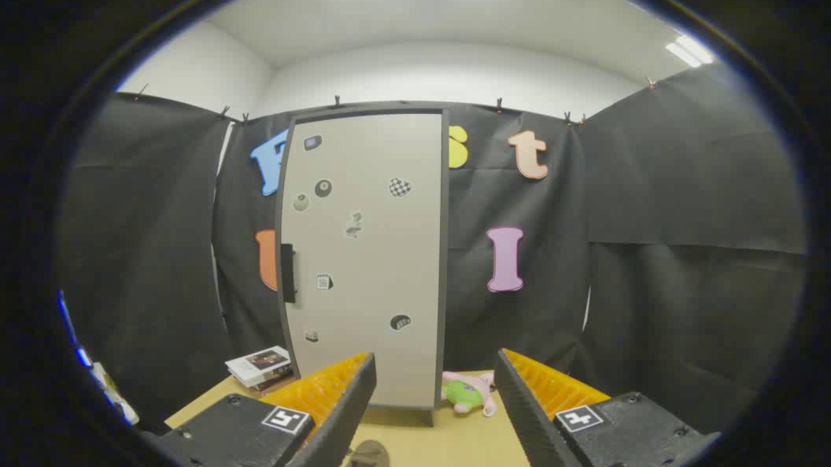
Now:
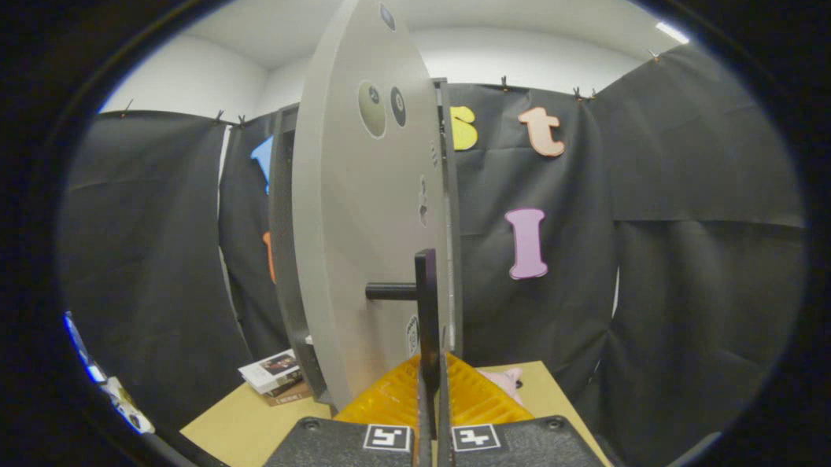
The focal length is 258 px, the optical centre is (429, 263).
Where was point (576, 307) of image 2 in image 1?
[547, 319]
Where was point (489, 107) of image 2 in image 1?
[481, 128]
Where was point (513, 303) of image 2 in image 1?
[490, 314]
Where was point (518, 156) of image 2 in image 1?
[504, 177]
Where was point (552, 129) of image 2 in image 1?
[539, 152]
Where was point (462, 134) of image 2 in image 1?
[454, 152]
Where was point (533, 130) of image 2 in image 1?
[521, 152]
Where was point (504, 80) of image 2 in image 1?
[499, 102]
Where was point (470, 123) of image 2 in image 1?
[463, 142]
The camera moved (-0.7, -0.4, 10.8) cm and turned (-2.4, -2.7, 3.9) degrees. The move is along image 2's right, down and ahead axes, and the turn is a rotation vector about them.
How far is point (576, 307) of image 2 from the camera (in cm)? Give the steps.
Same point in image 1: (547, 319)
Lens distortion: too large to triangulate
Depth ~ 89.9 cm
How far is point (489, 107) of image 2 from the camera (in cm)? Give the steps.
Same point in image 1: (481, 128)
Lens distortion: too large to triangulate
Depth ~ 83.6 cm
